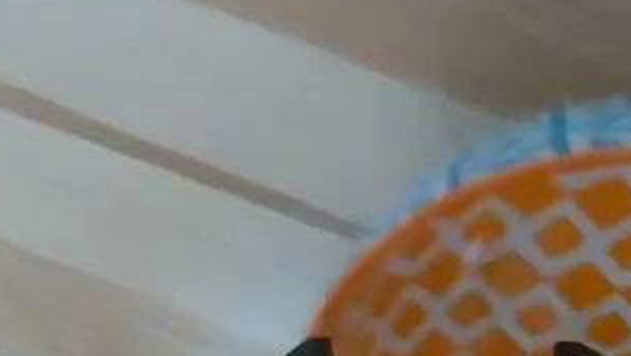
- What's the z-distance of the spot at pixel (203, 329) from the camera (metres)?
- Its depth is about 0.200 metres.
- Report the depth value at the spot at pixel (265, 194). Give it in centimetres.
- Depth: 17.1 centimetres.
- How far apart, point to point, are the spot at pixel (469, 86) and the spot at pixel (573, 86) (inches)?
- approx 0.8 inches
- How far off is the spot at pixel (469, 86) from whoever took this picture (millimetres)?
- 143 millimetres or so.
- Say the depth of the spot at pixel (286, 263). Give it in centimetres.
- Approximately 18.0 centimetres.
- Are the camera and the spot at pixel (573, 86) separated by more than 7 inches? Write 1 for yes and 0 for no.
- 0
